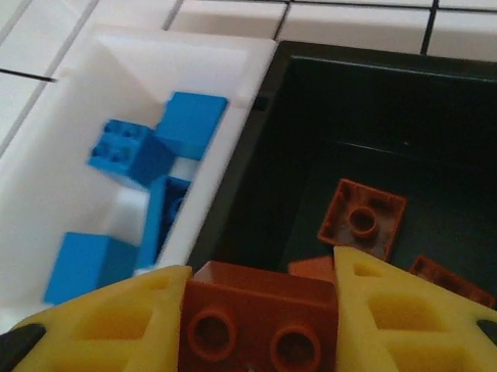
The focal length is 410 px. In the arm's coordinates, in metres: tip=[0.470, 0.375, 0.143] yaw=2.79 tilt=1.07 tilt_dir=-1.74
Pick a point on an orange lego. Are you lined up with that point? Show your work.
Orange lego: at (249, 318)
Spot straight below the gripper: (254, 279)
Offset right in the picture ≈ 0.005 m
Offset up in the picture ≈ -0.011 m
Picture right, in the arm's axes = (cos(yaw), sin(yaw)) = (cos(2.79), sin(2.79)) = (-0.939, 0.344)
Picture up, in the arm's axes = (-sin(yaw), cos(yaw)) = (-0.344, -0.939)
Move = offset right * picture right + offset up * picture up = 0.005 * (-0.939, 0.344) + (-0.011) * (-0.344, -0.939) = (-0.001, 0.012) m
Target = tip + move = (0.470, 0.375) + (-0.001, 0.012) = (0.469, 0.387) m
Length of the move = sqrt((-0.001)^2 + 0.012^2) = 0.012 m
Lined up (within 0.02 m)? 0.012 < 0.02, so yes
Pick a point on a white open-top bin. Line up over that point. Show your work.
White open-top bin: at (46, 193)
Spot straight below the gripper: (254, 279)
Offset right in the picture ≈ -0.138 m
Offset up in the picture ≈ 0.070 m
Picture right, in the arm's axes = (cos(yaw), sin(yaw)) = (cos(2.79), sin(2.79)) = (-0.939, 0.344)
Picture up, in the arm's axes = (-sin(yaw), cos(yaw)) = (-0.344, -0.939)
Move = offset right * picture right + offset up * picture up = -0.138 * (-0.939, 0.344) + 0.070 * (-0.344, -0.939) = (0.106, -0.113) m
Target = tip + move = (0.470, 0.375) + (0.106, -0.113) = (0.576, 0.262) m
Length of the move = sqrt(0.106^2 + (-0.113)^2) = 0.155 m
Lined up already (within 0.02 m)? 0.155 >= 0.02, so no
